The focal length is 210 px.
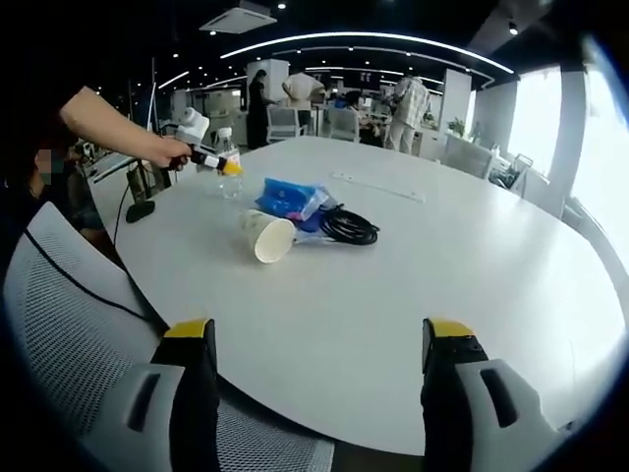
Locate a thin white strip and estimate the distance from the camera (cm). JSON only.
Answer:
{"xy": [378, 187], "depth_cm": 58.5}

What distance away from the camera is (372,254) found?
34.9 centimetres

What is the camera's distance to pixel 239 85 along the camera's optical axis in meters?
4.543

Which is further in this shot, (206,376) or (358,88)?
(358,88)

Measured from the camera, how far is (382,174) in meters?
0.685

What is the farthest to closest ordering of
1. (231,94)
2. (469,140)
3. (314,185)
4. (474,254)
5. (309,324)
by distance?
1. (231,94)
2. (469,140)
3. (314,185)
4. (474,254)
5. (309,324)

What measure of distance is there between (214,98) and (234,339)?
21.068 ft

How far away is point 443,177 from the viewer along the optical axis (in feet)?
2.443

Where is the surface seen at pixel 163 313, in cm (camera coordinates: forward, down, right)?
(22.0, 11.4, -21.8)

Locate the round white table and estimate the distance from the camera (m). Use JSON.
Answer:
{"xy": [413, 265], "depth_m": 0.326}

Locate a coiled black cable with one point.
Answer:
(346,227)

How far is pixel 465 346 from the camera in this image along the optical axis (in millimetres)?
67

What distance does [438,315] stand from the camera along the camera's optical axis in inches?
9.59

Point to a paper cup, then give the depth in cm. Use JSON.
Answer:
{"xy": [264, 237], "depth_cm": 29.8}

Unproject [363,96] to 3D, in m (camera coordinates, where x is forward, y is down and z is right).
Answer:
(2.565, -2.019, 0.675)

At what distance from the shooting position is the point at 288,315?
0.811 ft

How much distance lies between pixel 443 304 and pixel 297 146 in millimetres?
927

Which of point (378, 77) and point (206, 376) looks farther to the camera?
point (378, 77)

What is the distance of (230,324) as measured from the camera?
227mm

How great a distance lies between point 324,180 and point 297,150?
14.07 inches

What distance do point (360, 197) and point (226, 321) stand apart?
42.5 centimetres
